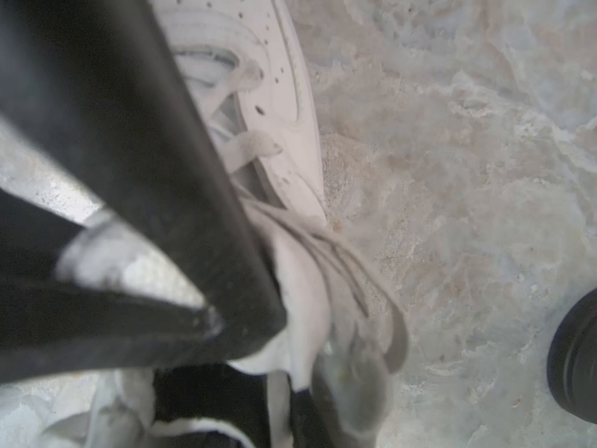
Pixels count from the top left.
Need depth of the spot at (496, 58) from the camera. 199 millimetres
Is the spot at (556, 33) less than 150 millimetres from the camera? no
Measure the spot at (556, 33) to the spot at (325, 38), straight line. 168 millimetres
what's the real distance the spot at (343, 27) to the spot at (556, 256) 234 millimetres
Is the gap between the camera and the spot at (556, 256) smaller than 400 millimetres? yes
